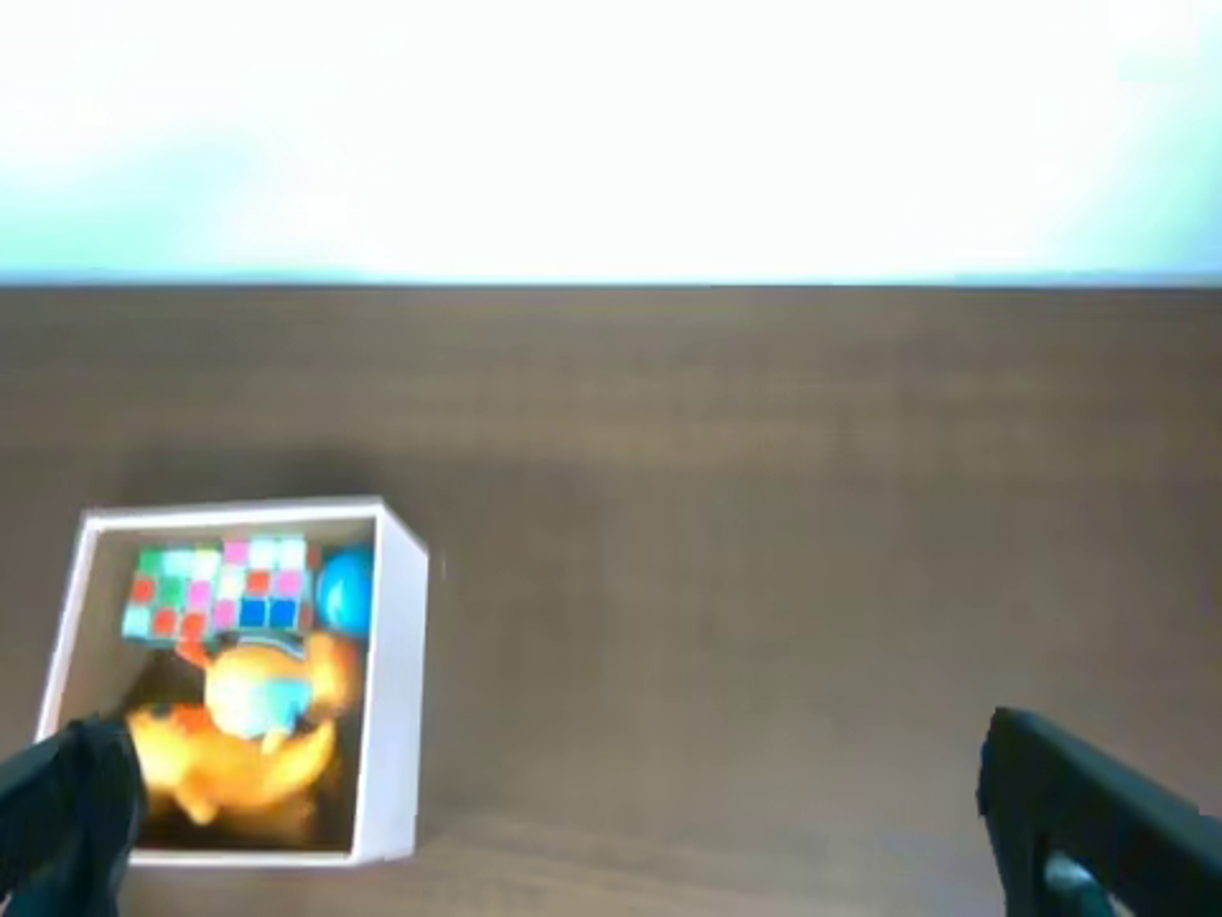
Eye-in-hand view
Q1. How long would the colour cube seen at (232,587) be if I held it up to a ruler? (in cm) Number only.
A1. 12.3

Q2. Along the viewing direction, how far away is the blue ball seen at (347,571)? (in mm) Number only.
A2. 506

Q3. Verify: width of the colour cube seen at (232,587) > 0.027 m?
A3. yes

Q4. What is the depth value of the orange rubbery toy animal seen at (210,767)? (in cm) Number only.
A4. 46.1

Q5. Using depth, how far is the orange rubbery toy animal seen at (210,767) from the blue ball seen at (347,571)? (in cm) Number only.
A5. 13.2

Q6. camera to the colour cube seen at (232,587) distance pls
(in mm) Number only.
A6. 515

